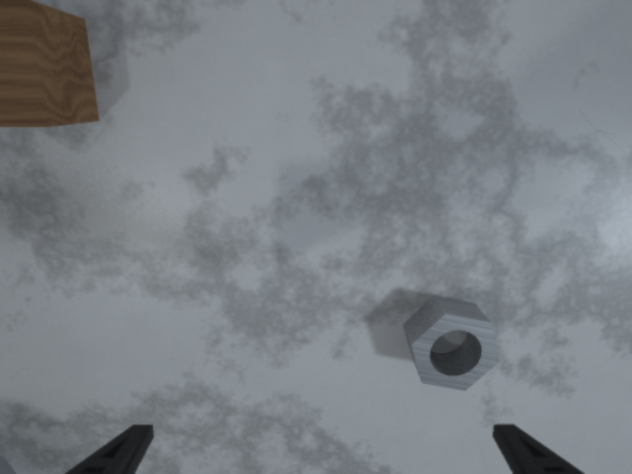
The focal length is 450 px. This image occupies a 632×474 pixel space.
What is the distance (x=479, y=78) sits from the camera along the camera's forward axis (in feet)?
0.65

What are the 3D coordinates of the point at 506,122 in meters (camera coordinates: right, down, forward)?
(0.086, -0.052, 0.204)

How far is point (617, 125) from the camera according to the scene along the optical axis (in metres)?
0.21

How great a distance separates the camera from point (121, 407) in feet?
0.81

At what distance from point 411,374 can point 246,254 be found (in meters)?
0.11

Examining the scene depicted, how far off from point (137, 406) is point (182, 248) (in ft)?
0.31

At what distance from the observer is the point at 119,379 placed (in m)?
0.24

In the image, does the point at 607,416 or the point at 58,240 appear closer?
the point at 58,240

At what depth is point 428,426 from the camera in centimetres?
25.3

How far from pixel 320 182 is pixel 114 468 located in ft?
0.45

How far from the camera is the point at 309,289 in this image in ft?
0.74

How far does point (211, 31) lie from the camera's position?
0.626ft

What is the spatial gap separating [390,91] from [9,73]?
0.477ft

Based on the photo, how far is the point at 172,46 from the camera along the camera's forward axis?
0.630ft

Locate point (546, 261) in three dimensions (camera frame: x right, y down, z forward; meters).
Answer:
(0.114, 0.012, 0.225)

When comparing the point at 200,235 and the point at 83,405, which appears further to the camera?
the point at 83,405
